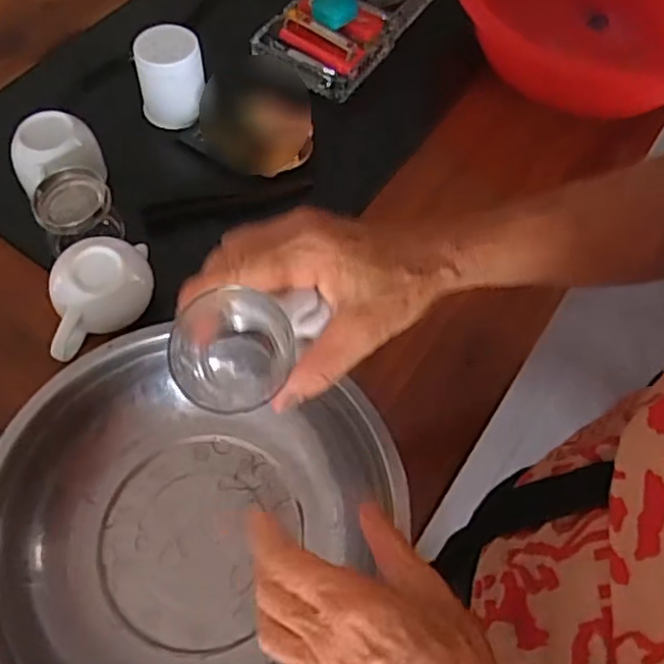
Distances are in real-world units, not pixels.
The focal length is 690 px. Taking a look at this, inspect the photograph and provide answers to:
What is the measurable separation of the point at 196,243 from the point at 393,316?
13.54 inches

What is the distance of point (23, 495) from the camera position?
0.450 m

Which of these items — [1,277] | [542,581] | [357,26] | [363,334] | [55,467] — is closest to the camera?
[363,334]

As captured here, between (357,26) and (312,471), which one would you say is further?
(357,26)

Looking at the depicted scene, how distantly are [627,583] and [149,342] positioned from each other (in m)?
0.323

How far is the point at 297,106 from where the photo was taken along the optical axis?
657 mm

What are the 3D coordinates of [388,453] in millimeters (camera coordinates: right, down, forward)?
(35, 76, 454)

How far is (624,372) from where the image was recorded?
1.284m

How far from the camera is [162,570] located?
0.478 m

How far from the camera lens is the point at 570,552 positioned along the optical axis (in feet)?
1.225

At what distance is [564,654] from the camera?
1.169 ft

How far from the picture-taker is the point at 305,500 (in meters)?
0.499

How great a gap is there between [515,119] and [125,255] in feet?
1.349

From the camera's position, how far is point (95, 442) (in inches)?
19.23

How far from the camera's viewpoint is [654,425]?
1.028 ft

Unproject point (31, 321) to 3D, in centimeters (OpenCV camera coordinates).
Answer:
(-24.2, -1.0, 54.8)

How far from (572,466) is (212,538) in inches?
9.60

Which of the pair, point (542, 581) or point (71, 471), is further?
point (71, 471)

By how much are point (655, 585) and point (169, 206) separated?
467 millimetres

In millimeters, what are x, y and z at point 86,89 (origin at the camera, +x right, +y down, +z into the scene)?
(-255, -251, 679)

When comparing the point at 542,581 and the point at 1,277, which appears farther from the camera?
the point at 1,277

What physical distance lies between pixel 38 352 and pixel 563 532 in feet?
1.280

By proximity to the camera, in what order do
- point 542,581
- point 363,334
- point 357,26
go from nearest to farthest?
point 363,334
point 542,581
point 357,26
